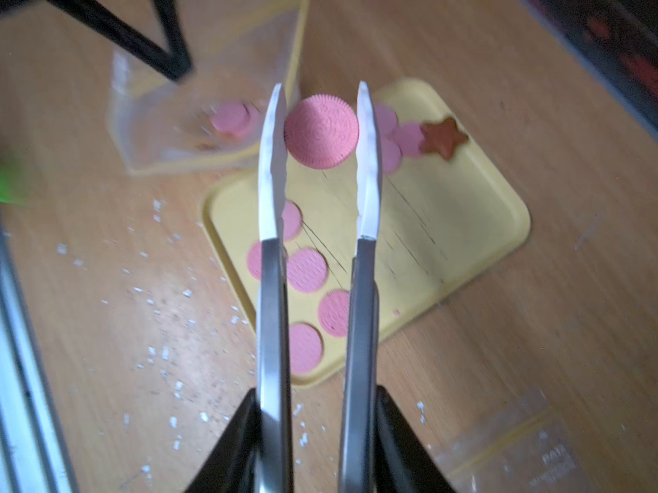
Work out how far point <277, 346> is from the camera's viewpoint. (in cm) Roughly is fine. 8 cm
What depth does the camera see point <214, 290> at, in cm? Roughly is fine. 28 cm
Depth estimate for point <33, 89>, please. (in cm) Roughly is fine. 32 cm
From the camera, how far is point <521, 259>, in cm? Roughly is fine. 31 cm
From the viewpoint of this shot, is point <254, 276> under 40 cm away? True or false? True
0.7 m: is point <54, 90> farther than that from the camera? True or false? False
